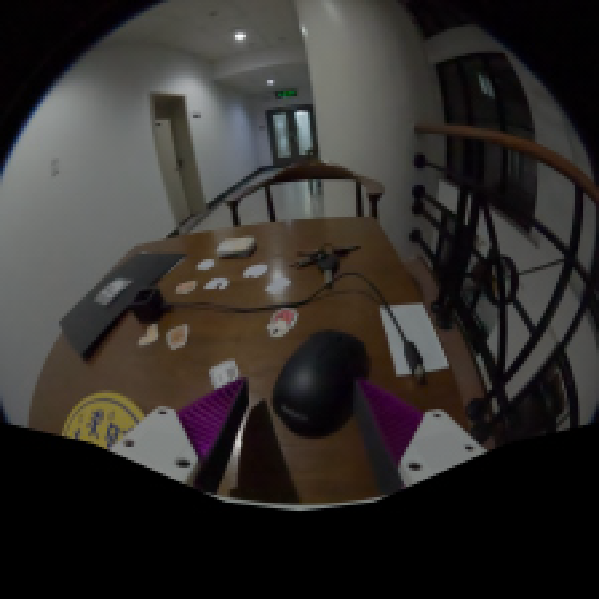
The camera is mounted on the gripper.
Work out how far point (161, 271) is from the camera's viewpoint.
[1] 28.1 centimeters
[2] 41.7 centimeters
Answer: 2
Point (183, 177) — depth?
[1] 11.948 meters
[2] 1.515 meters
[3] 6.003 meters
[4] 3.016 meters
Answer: 4
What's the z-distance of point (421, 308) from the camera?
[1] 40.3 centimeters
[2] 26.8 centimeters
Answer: 2
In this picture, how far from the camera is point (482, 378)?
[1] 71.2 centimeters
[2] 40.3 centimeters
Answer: 1
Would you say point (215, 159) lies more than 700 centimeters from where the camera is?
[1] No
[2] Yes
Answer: 1
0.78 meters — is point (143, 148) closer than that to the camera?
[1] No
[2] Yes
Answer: 1
